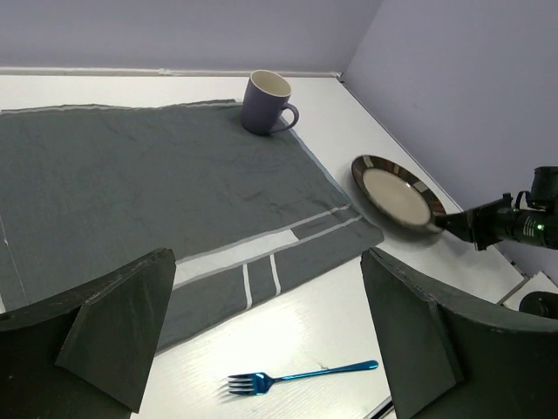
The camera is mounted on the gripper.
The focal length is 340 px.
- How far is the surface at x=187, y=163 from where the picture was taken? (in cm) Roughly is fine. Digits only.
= 55
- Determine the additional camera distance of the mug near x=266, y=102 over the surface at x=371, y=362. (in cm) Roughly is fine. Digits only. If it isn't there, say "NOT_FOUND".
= 16
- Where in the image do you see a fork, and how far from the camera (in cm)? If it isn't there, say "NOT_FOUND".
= x=296, y=377, 41 cm
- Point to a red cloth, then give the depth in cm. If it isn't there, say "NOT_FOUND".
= NOT_FOUND
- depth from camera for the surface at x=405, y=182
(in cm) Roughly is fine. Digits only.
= 75
